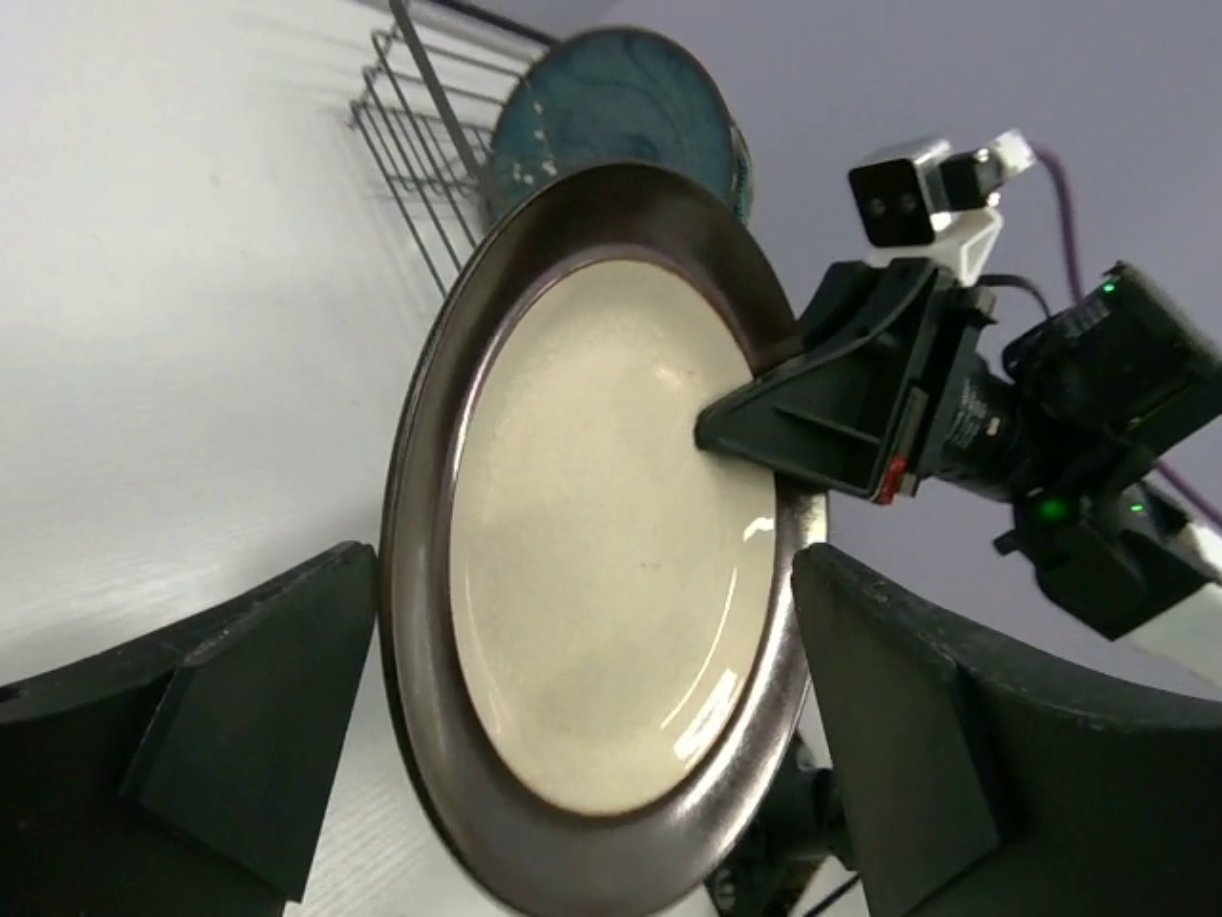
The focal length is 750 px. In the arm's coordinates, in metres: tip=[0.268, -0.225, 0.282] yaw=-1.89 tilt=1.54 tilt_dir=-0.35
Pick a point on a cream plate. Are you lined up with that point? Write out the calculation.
Cream plate: at (613, 549)
Where the gripper would land, going straight down: (457, 620)
Offset right in the image ≈ 0.058 m
Offset up in the image ≈ 0.045 m
Image right, in the arm's axes = (cos(yaw), sin(yaw)) = (cos(-1.89), sin(-1.89)) = (-0.314, -0.949)
Image up, in the arm's axes = (-sin(yaw), cos(yaw)) = (0.949, -0.314)
Move = offset right × image right + offset up × image up = 0.058 × (-0.314, -0.949) + 0.045 × (0.949, -0.314) = (0.024, -0.069) m
New position = tip + move = (0.268, -0.225) + (0.024, -0.069) = (0.292, -0.294) m
Distance to move = √(0.024² + (-0.069)²) = 0.073 m
Lined up (within 0.02 m)? 0.073 ≥ 0.02, so no
